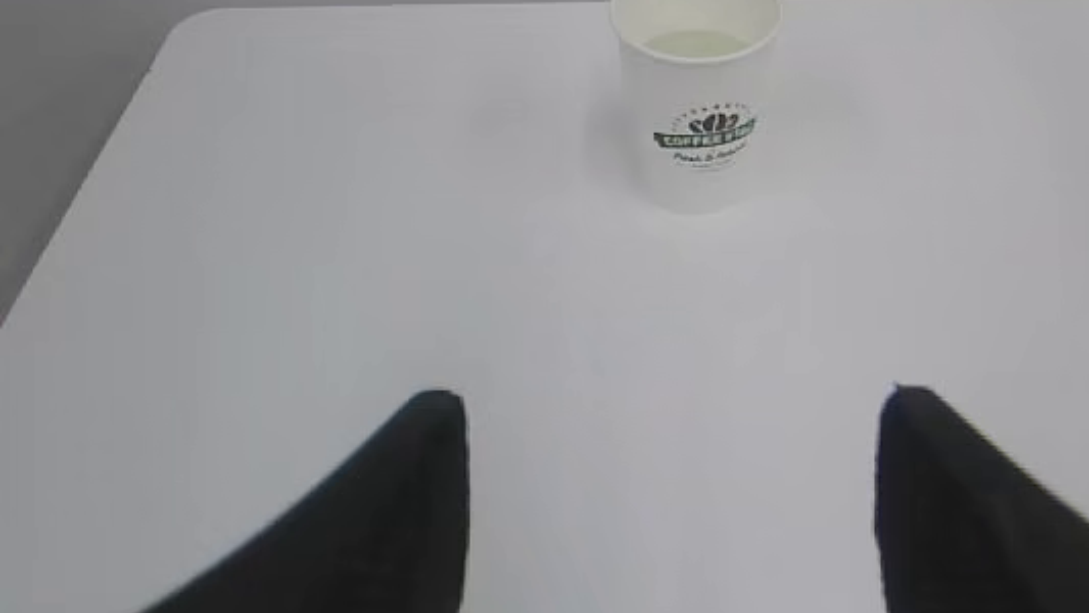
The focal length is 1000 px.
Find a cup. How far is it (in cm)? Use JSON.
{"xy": [697, 23], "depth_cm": 53.5}
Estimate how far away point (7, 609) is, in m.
0.39
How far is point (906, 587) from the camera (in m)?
0.11
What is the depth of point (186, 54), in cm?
65.6
